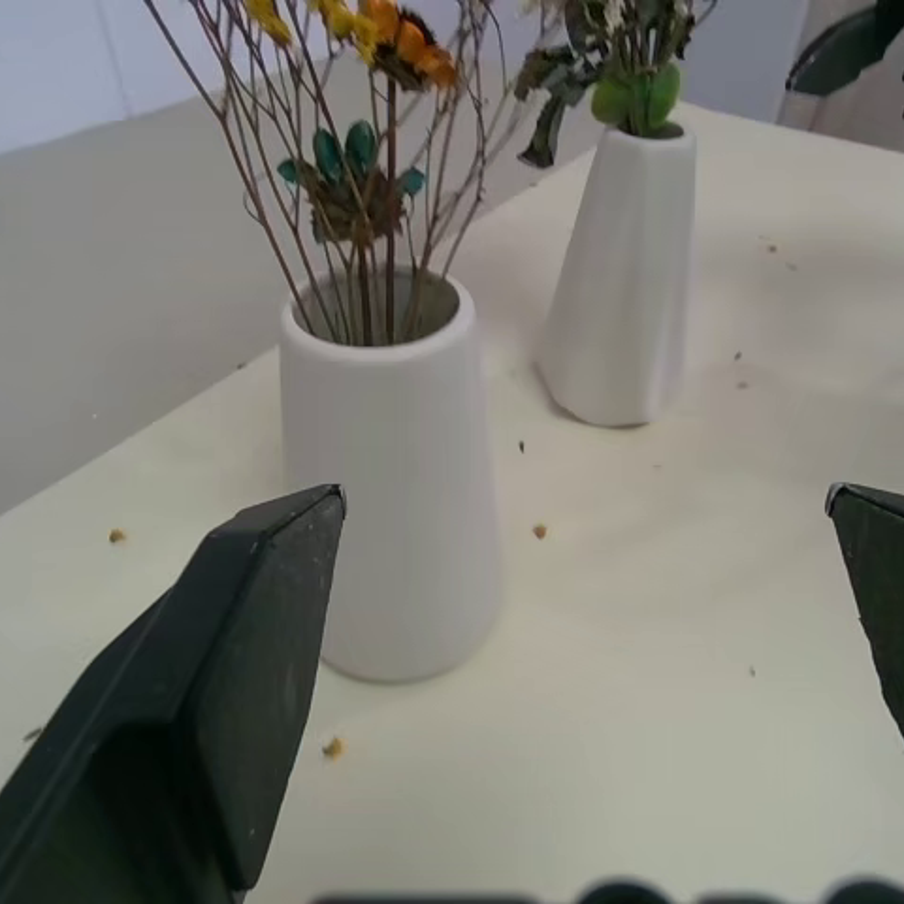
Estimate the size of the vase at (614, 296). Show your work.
Real size ≈ 13.7 cm
Endpoints: (605, 424), (626, 135)
Size in the image = sqrt((626 - 605)^2 + (424 - 135)^2) = 290 px
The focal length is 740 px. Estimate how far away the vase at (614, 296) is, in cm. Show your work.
Depth = focal length * real size / size in the image = 740 * 13.7 / 290 = 35.0 cm
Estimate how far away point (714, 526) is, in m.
0.34
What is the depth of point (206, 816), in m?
0.06
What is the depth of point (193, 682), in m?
0.06
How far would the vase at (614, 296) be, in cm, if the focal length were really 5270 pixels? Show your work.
Depth = focal length * real size / size in the image = 5270 * 13.7 / 290 = 249.0 cm
